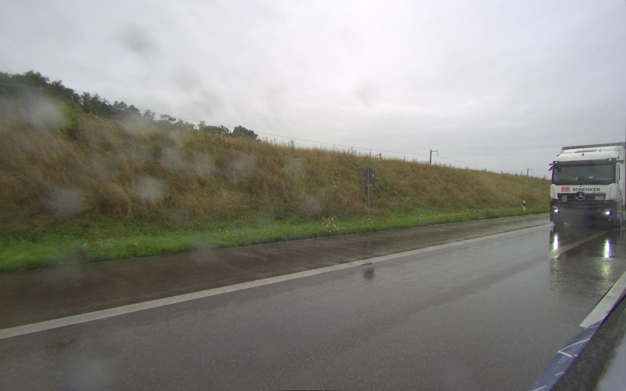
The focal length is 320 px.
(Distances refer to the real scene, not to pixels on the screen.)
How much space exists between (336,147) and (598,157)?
14.5 metres

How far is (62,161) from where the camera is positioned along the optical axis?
11.1 metres

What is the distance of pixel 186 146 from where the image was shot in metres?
15.6

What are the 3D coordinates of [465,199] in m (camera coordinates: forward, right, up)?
(26.59, 12.84, -0.59)

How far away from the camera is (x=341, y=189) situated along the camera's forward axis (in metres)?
18.4

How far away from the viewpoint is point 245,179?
48.6 ft

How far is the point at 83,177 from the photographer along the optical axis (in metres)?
10.7

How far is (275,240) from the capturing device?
32.8ft

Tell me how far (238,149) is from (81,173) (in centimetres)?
815

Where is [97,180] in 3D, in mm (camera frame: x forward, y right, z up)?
(10951, -7131, 368)

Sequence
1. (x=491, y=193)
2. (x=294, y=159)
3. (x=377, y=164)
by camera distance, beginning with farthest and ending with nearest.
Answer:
(x=491, y=193)
(x=377, y=164)
(x=294, y=159)

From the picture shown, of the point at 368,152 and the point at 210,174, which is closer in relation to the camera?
the point at 210,174

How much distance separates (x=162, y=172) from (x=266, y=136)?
8.48 meters

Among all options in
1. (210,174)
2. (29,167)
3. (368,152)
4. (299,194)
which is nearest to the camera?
(29,167)

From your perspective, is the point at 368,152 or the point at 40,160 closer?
the point at 40,160

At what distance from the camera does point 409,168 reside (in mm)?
27323

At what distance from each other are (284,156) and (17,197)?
40.9ft

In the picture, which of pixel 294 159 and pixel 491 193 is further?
pixel 491 193

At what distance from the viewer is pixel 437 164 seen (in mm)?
32956

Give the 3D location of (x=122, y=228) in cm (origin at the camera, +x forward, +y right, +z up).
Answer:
(984, -568, -108)

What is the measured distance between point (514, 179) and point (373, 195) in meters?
32.7

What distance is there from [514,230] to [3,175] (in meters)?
17.8

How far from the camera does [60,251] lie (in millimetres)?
7030
